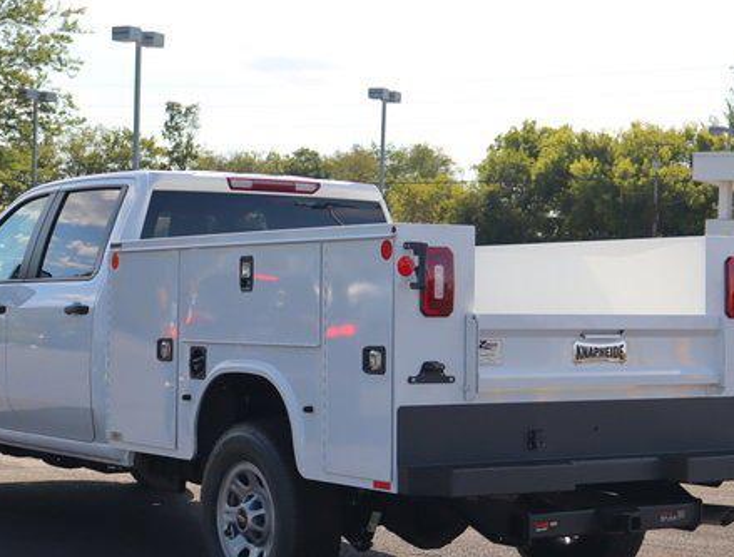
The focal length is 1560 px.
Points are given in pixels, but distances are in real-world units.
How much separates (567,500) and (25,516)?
439 cm

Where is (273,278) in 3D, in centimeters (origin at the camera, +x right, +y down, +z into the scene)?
(-41, 0, 685)

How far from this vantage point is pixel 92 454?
8407mm

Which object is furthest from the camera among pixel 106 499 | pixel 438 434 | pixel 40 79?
pixel 40 79

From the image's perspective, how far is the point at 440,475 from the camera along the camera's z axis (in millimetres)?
6153

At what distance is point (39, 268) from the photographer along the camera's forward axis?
29.7 ft

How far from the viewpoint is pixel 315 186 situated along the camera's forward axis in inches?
360

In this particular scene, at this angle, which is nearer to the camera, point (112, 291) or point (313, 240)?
point (313, 240)

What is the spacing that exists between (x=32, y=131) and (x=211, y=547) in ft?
133

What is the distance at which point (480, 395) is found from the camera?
20.9 feet

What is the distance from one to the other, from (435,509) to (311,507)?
0.55 meters

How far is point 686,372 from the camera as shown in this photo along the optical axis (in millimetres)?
7048

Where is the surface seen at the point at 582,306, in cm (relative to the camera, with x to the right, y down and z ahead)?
(111, 15, 803)

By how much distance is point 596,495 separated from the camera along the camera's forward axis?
6926 millimetres

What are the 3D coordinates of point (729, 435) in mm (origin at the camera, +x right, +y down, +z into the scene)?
(1657, 718, 7130)

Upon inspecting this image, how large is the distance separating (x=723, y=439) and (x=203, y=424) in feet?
8.02

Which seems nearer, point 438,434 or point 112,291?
point 438,434

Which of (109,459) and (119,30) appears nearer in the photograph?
(109,459)

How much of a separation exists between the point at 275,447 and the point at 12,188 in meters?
47.7

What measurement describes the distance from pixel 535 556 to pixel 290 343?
197 centimetres

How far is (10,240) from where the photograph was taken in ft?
31.3

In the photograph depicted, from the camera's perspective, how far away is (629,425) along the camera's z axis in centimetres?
683

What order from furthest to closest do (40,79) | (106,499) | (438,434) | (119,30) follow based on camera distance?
(40,79)
(119,30)
(106,499)
(438,434)
